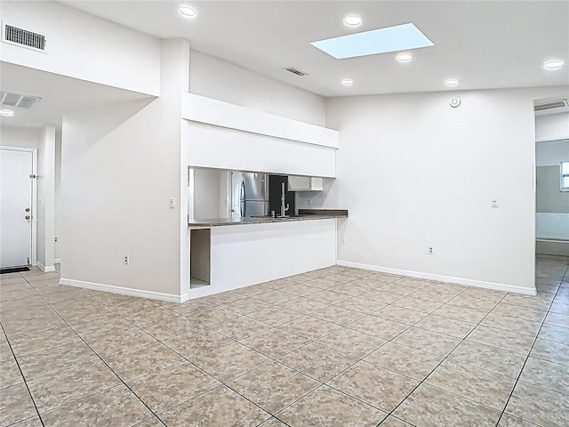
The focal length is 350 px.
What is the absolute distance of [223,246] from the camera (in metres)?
4.43

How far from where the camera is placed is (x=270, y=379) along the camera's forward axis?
2.34 meters

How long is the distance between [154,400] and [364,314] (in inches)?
89.7

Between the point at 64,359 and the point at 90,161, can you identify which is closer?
the point at 64,359

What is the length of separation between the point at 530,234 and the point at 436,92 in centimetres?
235

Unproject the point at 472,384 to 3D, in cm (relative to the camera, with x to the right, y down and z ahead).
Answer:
(123, 112, 230)

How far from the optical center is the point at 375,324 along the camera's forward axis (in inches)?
134

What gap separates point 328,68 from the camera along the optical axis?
14.9ft

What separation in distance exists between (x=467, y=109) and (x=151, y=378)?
199 inches

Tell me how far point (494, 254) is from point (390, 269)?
1.49m

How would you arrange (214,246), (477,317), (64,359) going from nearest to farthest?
(64,359) < (477,317) < (214,246)

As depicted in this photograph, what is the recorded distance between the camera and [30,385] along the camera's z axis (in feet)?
7.38

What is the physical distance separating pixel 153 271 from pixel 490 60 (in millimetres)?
4442

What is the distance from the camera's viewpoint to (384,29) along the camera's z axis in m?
3.63

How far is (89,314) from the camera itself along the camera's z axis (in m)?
3.62

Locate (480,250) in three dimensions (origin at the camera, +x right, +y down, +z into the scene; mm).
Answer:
(2737, 515, 4918)

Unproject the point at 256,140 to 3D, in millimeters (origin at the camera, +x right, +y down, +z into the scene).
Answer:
(-380, -984, 4785)

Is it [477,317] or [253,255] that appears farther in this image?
[253,255]

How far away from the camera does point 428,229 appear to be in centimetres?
533

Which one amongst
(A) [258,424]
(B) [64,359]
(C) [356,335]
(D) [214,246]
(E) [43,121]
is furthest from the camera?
(E) [43,121]

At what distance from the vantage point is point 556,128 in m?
5.34

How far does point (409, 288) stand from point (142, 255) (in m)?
3.48

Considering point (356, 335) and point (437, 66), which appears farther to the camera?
point (437, 66)
